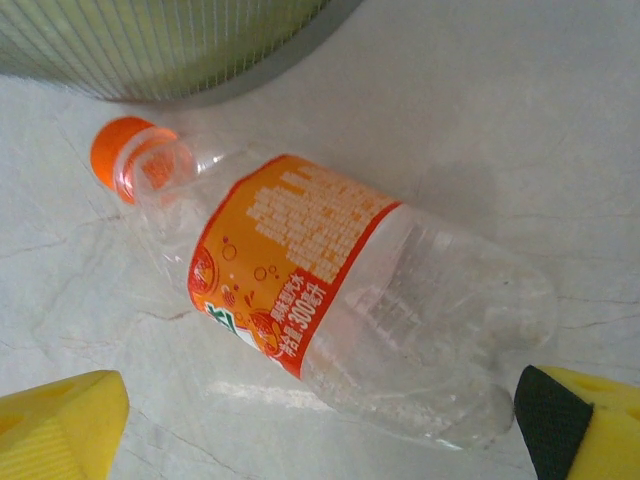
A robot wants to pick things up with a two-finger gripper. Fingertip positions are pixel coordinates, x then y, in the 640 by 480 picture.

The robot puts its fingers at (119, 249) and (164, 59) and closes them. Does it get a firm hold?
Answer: No

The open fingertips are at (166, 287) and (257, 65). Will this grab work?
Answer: No

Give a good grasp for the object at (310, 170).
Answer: [[272, 374], [352, 112]]

